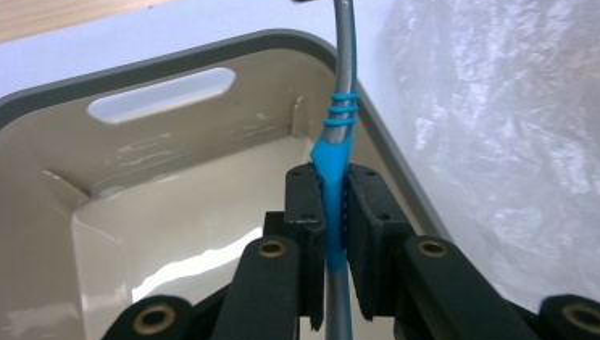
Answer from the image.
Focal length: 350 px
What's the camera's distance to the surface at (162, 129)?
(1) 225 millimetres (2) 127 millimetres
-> (1) 225 millimetres
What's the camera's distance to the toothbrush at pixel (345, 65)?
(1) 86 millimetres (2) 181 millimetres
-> (1) 86 millimetres
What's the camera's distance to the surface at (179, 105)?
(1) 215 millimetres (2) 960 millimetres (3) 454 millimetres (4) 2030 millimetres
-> (1) 215 millimetres
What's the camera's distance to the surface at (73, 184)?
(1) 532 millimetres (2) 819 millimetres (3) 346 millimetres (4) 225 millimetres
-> (4) 225 millimetres
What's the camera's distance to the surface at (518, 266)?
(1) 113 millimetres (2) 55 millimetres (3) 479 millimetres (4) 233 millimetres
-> (4) 233 millimetres
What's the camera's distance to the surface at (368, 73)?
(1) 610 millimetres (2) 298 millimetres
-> (2) 298 millimetres
